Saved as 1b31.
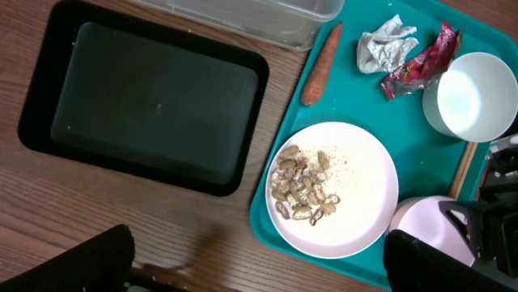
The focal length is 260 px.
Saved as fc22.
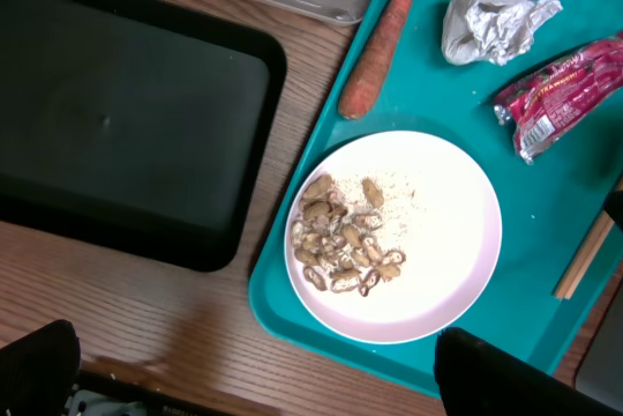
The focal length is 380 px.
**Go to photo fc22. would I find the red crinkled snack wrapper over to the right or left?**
right

